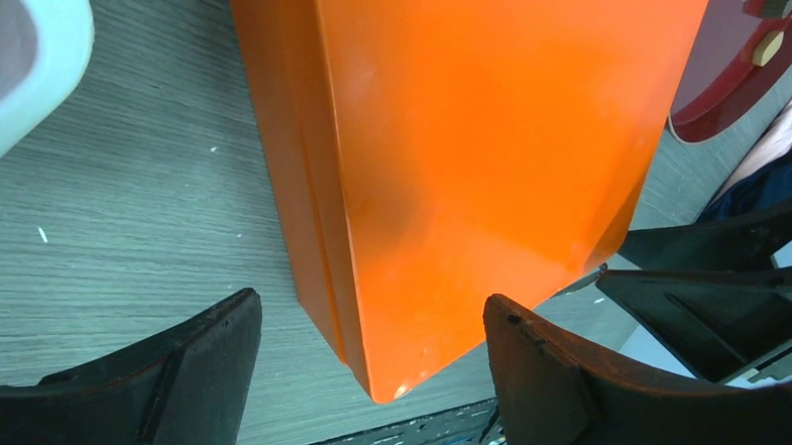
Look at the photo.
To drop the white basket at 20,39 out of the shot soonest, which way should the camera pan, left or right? right
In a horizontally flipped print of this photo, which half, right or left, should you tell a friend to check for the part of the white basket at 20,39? right
